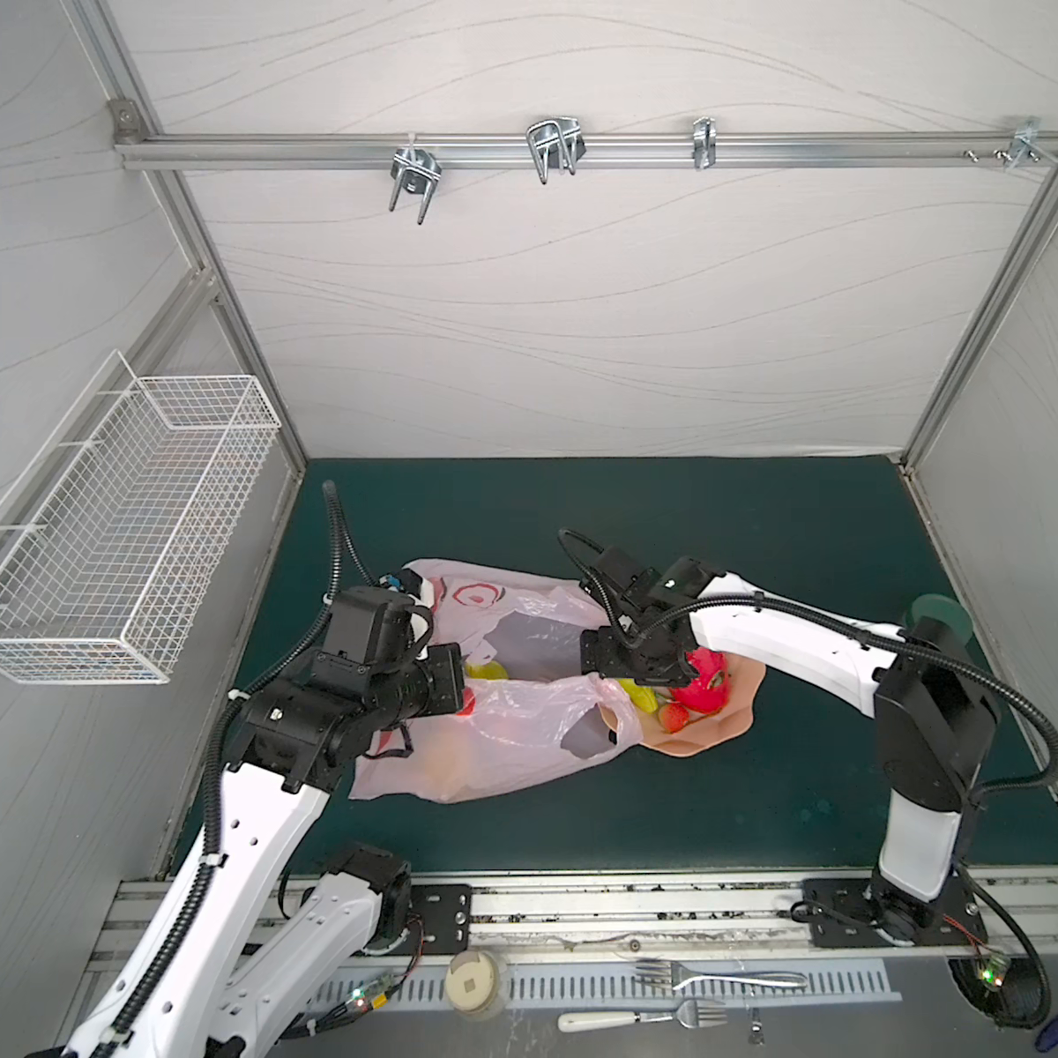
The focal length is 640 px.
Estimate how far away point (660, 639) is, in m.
0.633
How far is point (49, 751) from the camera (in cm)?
67.1
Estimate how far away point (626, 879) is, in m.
0.783
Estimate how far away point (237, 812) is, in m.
0.438
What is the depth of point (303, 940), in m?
0.553
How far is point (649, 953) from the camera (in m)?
0.733
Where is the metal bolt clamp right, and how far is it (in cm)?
(1025, 142), 78.8 cm
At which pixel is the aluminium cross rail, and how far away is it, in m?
(130, 148), 0.787 m
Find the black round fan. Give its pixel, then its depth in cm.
(1002, 988), 73.3 cm
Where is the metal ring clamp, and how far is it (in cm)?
(704, 152), 80.2 cm
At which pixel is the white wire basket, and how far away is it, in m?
(101, 558), 0.700 m
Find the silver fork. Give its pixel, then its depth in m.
(659, 973), 0.712 m
